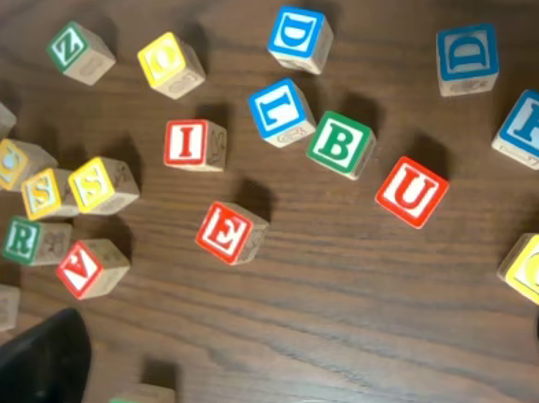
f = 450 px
[request] Which sits closer to the camera, the green cube near [342, 143] or the yellow cube near [538, 265], in this frame?
[reply] That's the yellow cube.
[request] Length of the straight line joining the yellow cube near [538, 265] and the green cube near [342, 143]? Give it in millimeters.
[reply] Around 120 millimeters, point to point.
